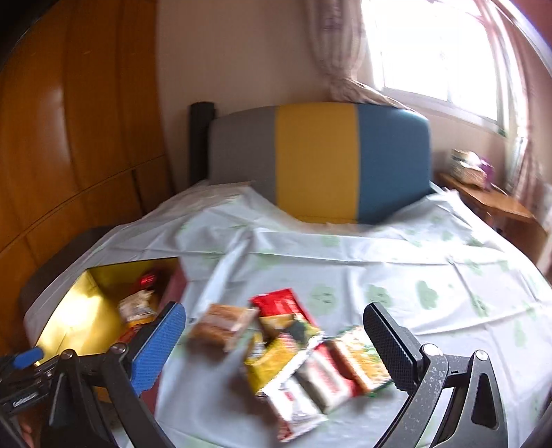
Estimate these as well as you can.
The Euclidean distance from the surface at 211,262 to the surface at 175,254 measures 108 mm.
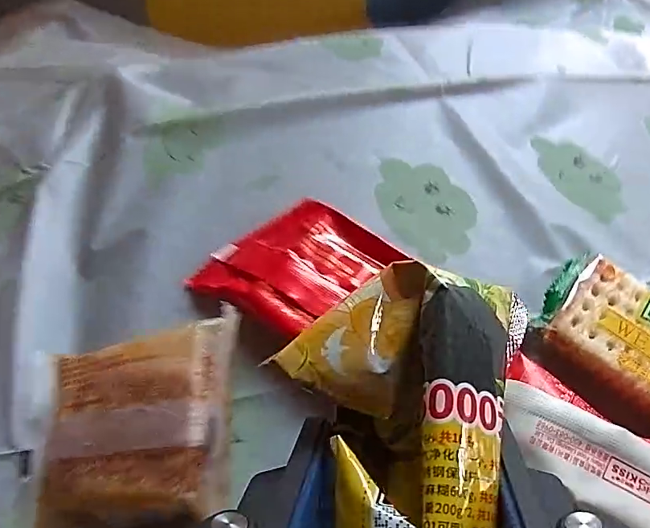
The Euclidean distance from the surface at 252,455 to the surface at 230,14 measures 788 mm.
